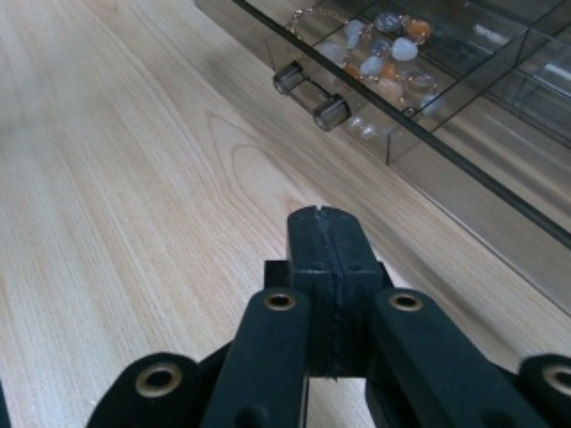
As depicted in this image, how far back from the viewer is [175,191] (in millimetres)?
178

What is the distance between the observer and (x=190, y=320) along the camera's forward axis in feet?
0.473

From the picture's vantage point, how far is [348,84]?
0.414 ft

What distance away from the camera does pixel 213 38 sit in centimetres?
24.0

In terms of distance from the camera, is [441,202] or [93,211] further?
[93,211]

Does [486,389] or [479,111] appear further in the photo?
[479,111]

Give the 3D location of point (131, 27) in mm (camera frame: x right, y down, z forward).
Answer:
(-103, -125, 257)

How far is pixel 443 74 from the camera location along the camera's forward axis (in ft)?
0.632

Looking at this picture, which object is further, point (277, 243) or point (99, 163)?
point (99, 163)

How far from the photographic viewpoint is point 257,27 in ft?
0.515

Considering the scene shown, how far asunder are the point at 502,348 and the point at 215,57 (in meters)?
0.205

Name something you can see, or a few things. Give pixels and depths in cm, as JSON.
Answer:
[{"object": "drawer", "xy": [370, 54], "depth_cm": 16.1}]

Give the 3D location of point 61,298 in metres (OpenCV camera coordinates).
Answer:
(-0.091, 0.034, 0.155)

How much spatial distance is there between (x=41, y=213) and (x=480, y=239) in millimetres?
191

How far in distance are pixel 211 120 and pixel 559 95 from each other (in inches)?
6.58

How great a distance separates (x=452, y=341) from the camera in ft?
0.199

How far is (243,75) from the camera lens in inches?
8.55

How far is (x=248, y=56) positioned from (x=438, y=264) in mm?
159
